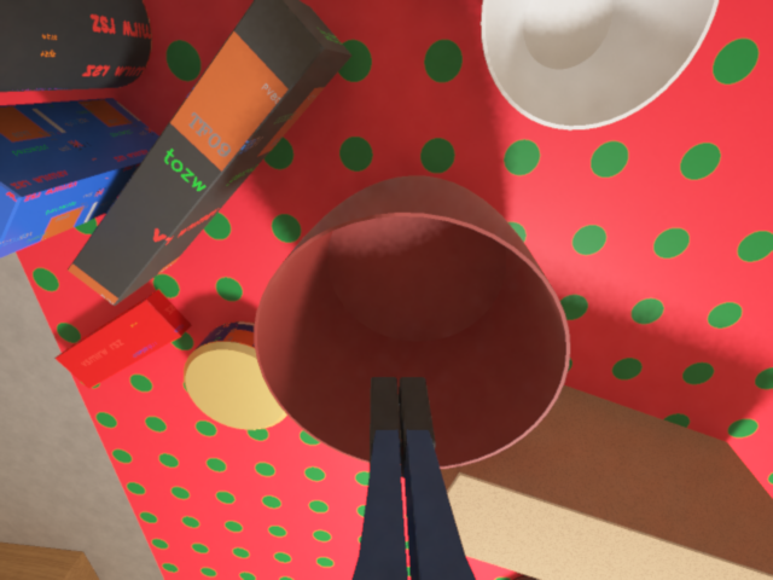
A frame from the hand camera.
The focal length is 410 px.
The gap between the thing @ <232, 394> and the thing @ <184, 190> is 5.7 centimeters.
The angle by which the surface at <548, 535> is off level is 0°.
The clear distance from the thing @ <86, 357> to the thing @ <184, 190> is 3.0 centimeters.
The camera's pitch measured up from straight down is 28°.
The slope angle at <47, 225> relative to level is 90°.
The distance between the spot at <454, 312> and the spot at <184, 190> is 18.3 centimeters.
